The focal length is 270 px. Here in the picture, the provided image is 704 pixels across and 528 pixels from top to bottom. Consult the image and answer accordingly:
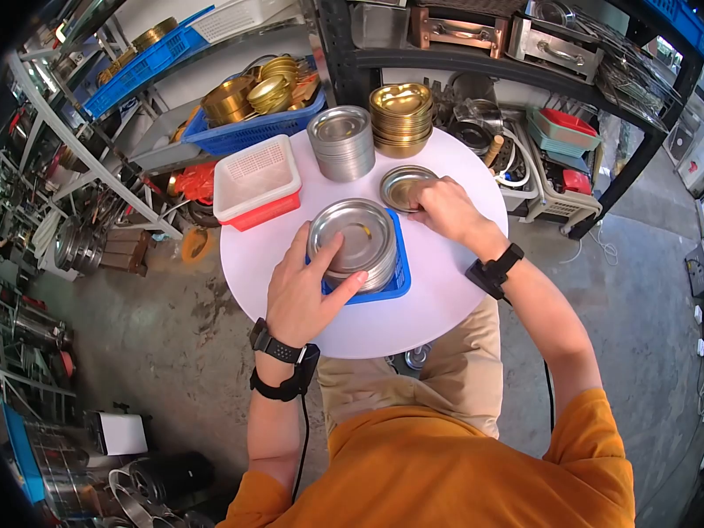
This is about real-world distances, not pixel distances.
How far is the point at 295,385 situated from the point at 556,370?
0.344 meters

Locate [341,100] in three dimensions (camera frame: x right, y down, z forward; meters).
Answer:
(-0.042, -0.522, 0.750)

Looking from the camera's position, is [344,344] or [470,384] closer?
[344,344]

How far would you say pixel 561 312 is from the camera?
260 mm

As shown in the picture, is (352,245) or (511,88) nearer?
(352,245)

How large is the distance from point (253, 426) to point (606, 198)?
1506 mm

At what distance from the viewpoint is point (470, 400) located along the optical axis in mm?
447

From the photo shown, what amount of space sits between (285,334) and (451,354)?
414 mm

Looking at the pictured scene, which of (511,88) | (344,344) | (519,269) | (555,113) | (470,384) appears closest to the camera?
(519,269)

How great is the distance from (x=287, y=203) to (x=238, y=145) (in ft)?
1.881

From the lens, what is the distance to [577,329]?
24.8 centimetres

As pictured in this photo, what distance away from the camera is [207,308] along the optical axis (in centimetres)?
129.7

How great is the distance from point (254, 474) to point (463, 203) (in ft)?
1.588

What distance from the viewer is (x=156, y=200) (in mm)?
1336

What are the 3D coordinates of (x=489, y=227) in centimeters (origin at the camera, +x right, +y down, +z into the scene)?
(18.9, -5.0, 33.5)

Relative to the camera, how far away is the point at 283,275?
32.2 centimetres

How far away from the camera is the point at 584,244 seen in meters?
1.042

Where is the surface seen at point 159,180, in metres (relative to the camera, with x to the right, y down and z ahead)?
(-1.178, -0.499, 1.280)

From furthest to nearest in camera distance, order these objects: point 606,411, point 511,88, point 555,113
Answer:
point 511,88 > point 555,113 > point 606,411

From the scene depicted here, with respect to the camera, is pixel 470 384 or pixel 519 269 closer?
pixel 519 269

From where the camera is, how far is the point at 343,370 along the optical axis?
58.4 cm

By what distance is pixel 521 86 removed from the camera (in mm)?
839

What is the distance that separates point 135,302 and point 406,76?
7.073ft
